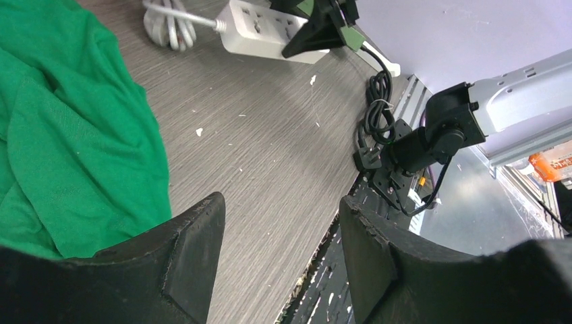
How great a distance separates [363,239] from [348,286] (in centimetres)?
27.3

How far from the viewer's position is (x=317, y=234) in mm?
350

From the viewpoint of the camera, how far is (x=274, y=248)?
31.3 centimetres

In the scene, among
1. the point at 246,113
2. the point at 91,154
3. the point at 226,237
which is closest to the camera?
the point at 91,154

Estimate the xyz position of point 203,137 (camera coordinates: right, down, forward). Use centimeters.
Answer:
(-9.2, -3.0, 32.6)

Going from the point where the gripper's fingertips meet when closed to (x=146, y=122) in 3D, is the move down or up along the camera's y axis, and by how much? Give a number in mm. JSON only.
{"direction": "up", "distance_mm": 55}

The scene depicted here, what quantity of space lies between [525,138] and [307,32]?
0.644 m

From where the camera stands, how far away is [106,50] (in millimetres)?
265

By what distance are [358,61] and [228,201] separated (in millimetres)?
427

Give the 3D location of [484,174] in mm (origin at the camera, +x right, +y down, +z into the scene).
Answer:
(463, 24, 672)

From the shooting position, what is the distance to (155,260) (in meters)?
0.070

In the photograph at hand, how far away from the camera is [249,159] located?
34.5 cm

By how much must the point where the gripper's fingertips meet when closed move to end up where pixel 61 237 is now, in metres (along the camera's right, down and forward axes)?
(-0.154, 0.033, 0.051)

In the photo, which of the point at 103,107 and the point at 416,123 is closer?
the point at 103,107

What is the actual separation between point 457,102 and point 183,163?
362 mm

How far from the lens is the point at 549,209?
0.797 m

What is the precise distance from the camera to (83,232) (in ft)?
0.679

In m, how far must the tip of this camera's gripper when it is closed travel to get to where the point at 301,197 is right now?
0.215

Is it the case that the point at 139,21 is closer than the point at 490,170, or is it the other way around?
the point at 139,21

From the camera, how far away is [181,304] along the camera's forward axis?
8.6 centimetres

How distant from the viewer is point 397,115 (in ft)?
1.895

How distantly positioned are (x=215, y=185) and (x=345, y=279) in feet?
0.612

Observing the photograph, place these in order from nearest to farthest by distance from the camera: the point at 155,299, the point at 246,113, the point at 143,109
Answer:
the point at 155,299, the point at 143,109, the point at 246,113

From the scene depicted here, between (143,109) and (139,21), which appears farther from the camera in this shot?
(139,21)

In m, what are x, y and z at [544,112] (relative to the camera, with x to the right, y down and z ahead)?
(0.311, -0.062, 0.347)

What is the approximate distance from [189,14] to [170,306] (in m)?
0.335

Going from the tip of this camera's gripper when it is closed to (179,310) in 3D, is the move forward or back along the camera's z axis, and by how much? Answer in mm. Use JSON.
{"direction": "back", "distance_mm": 65}
